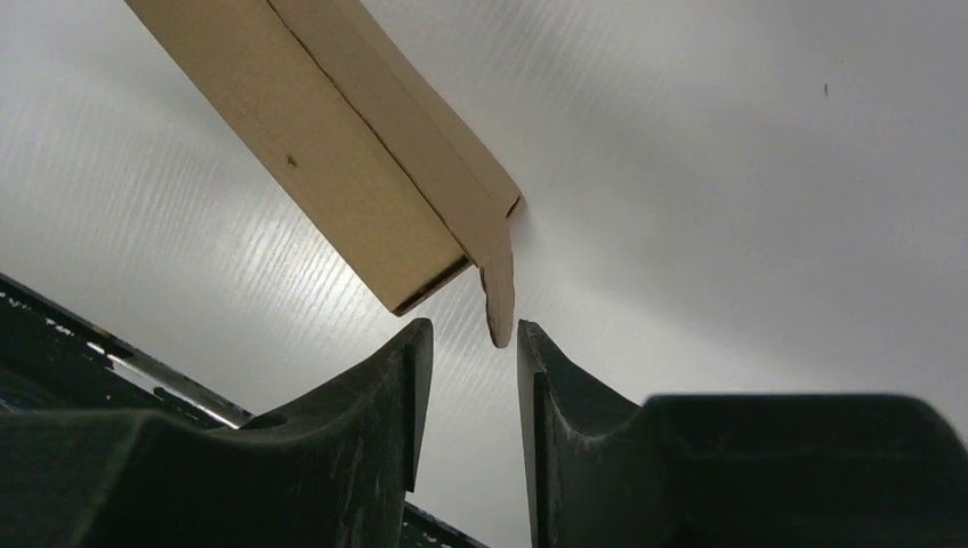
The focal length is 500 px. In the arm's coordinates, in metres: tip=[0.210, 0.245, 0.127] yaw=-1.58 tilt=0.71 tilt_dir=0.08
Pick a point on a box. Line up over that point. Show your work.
Box: pixel (397, 183)
Going straight down, the gripper lands at: (501, 269)
Gap right in the image ≈ -0.028 m
Gap up in the image ≈ 0.045 m
Image right, in the arm's axes = (cos(yaw), sin(yaw)) = (cos(-1.58), sin(-1.58)) = (-0.009, -1.000)
Image up, in the arm's axes = (-sin(yaw), cos(yaw)) = (1.000, -0.009)
Move = gap right × image right + gap up × image up = -0.028 × (-0.009, -1.000) + 0.045 × (1.000, -0.009) = (0.045, 0.028) m
New position = tip + move = (0.210, 0.245) + (0.045, 0.028) = (0.255, 0.273) m
Distance to move = √(0.045² + 0.028²) = 0.053 m
Lined up to begin with (within 0.02 m)? 0.053 ≥ 0.02, so no
